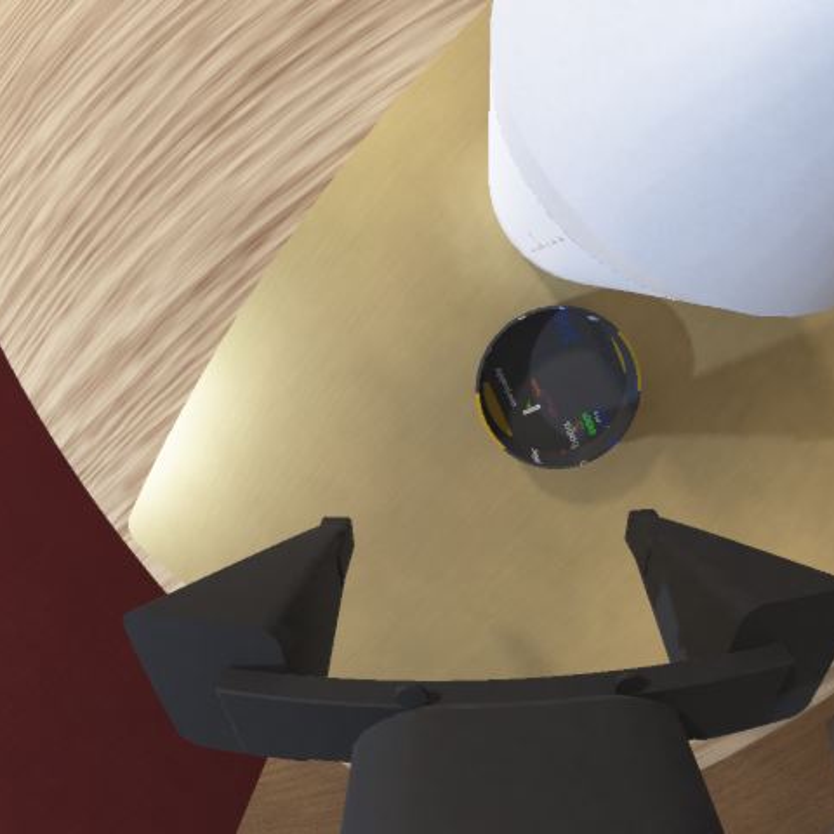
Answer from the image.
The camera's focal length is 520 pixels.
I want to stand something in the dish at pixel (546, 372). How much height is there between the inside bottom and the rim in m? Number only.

0.010

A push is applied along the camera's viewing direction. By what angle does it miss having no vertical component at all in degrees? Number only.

72

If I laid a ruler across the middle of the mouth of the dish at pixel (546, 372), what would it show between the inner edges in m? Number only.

0.051

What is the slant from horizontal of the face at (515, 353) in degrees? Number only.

0

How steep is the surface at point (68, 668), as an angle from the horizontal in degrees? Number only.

90

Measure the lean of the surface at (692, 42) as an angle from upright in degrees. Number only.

34

